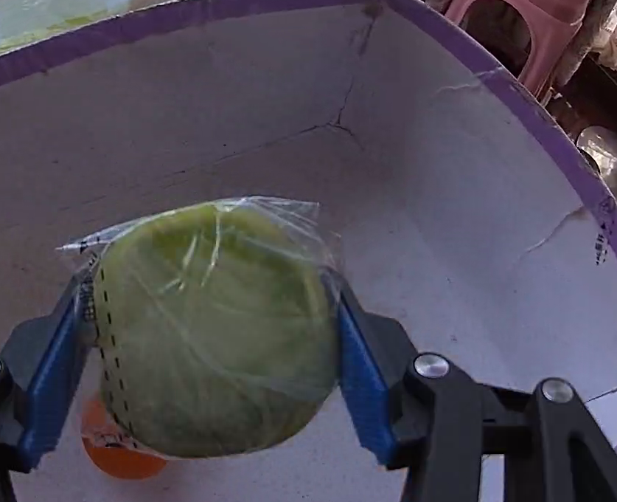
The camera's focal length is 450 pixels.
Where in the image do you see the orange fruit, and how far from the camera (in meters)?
(x=124, y=456), 0.168 meters
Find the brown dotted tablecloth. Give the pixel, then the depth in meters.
This image doesn't seem to have a brown dotted tablecloth in it.
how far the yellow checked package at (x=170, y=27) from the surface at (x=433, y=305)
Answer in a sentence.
This photo doesn't show any yellow checked package.
